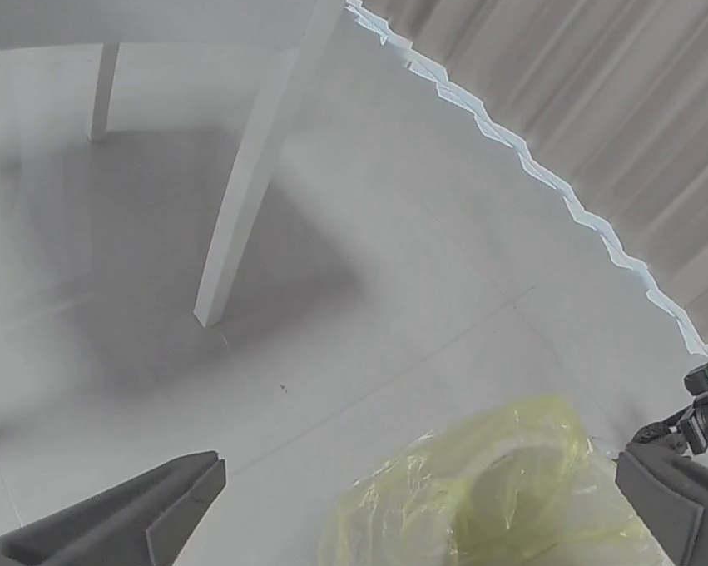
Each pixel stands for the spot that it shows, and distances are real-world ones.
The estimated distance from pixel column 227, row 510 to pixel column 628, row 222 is 1348 millimeters.
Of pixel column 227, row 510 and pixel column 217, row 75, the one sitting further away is pixel column 217, row 75.
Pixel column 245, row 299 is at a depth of 565 millimeters.
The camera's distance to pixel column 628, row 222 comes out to 1206 millimeters.
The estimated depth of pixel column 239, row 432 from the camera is 456 millimeters.
